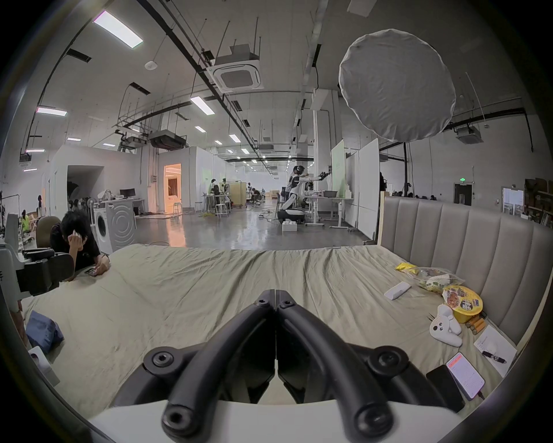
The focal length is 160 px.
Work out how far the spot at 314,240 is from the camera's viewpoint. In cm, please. 289 cm.
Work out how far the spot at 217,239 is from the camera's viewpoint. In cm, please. 309 cm.
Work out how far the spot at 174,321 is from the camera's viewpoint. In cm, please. 37 cm.
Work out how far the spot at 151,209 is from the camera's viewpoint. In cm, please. 587 cm.
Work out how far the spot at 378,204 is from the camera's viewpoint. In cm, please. 230 cm.
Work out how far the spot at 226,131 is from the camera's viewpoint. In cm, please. 678 cm.
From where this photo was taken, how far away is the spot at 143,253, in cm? 84 cm.
